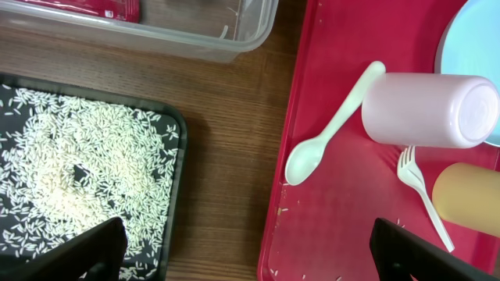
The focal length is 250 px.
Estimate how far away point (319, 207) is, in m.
0.28
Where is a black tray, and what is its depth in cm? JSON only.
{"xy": [16, 81], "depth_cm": 21.1}
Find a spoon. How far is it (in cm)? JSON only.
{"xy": [306, 155], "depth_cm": 26.1}
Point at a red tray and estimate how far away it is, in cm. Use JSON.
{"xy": [358, 31], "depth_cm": 26.7}
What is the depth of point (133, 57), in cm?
23.2
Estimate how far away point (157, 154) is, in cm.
24.0
